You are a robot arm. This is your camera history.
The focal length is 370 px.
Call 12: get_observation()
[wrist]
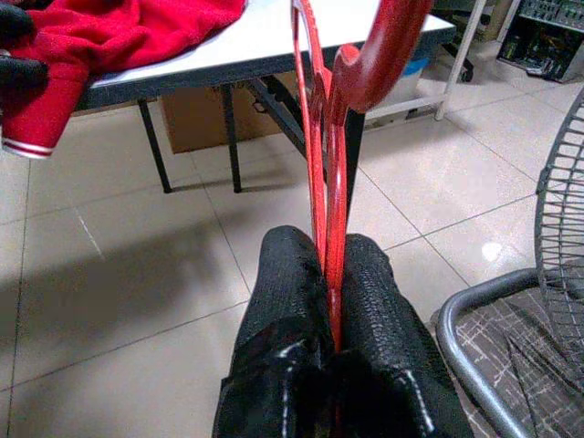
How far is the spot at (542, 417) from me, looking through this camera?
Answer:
36.0 centimetres
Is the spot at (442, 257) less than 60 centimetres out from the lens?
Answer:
No
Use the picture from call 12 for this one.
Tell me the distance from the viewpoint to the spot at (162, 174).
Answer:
121.6 centimetres
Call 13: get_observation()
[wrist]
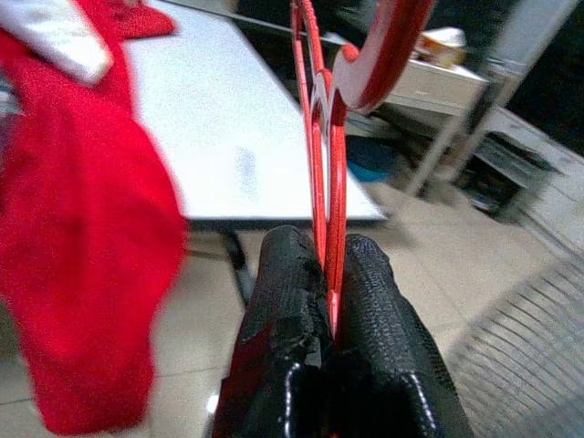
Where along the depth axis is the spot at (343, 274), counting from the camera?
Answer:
7.2 centimetres
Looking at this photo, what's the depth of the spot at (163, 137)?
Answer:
36.7 centimetres
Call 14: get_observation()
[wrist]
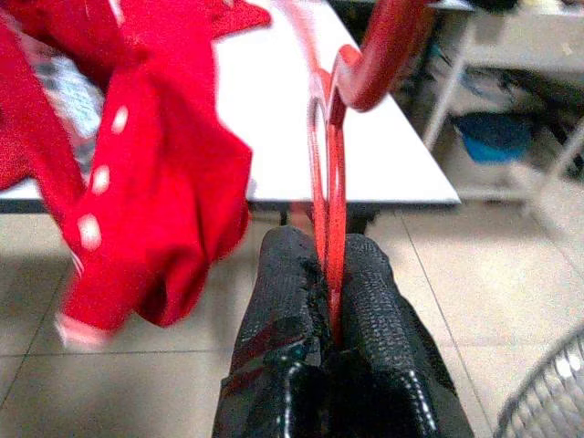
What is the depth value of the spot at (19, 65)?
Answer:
26.4 centimetres
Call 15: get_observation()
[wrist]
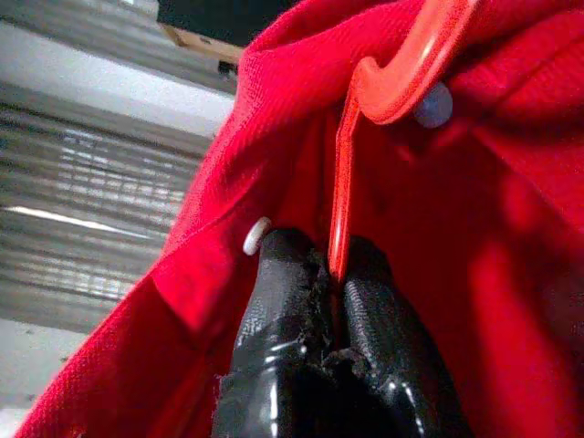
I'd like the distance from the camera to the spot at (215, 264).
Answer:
9.8 centimetres
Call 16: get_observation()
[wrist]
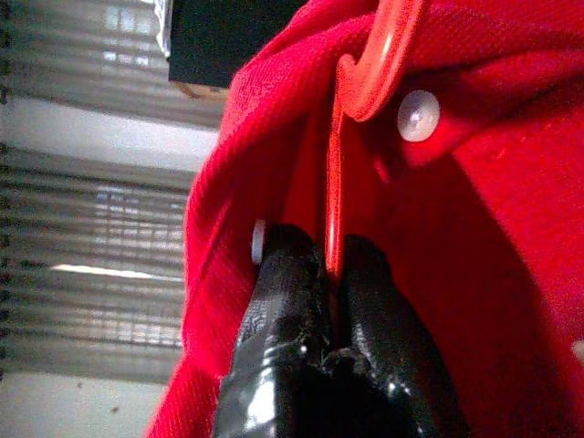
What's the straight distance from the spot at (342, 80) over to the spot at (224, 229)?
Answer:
4.0 centimetres
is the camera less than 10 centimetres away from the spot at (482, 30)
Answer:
Yes
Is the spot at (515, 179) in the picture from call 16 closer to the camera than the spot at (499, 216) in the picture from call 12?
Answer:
Yes
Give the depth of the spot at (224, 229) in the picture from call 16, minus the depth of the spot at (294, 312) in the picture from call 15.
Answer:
2.2 centimetres
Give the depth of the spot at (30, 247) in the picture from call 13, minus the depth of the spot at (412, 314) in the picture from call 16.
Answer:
13.8 centimetres
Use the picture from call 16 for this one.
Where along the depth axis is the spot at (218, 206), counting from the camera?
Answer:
8.1 centimetres
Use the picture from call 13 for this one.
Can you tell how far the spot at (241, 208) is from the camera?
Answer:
31.7 centimetres
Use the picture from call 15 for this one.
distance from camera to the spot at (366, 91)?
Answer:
6.3 centimetres
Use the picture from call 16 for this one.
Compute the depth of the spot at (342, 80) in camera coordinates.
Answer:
6.8 centimetres
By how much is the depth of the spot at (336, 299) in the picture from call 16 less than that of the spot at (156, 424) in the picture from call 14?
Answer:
73.9 centimetres
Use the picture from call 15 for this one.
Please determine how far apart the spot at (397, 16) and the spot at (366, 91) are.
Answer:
2.0 centimetres
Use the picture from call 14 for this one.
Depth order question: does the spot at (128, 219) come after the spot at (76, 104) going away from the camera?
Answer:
No
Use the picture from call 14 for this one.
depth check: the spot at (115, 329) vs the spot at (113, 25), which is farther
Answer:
The spot at (113, 25)
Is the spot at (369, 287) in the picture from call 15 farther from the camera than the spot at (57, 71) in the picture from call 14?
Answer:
No
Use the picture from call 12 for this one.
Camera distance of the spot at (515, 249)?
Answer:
106.5 centimetres
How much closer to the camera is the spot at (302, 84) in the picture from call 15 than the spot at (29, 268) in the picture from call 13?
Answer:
12.3 centimetres
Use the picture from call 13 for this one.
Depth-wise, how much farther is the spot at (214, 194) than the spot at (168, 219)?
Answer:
6.7 centimetres
